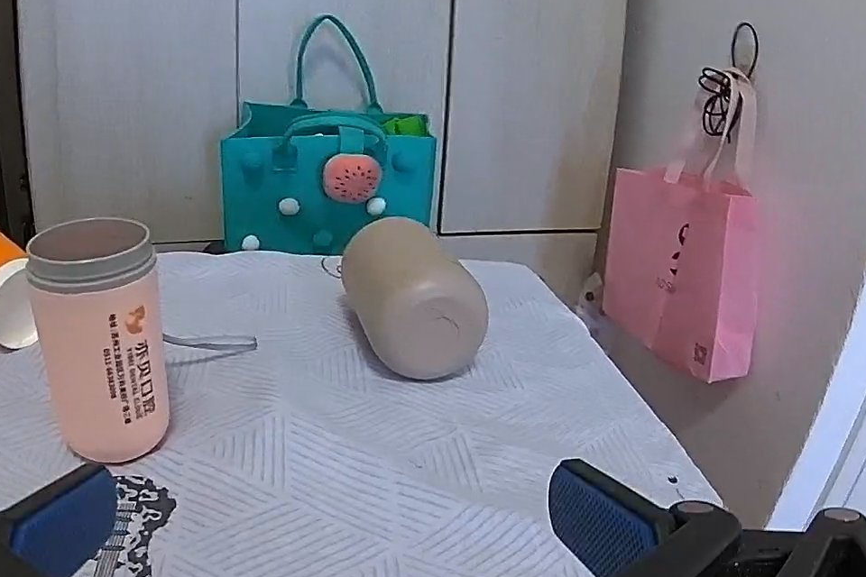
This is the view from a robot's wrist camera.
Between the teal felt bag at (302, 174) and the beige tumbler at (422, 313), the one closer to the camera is the beige tumbler.
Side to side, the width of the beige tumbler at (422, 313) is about 7.3 cm.
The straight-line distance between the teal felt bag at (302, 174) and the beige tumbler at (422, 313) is 56.8 cm.
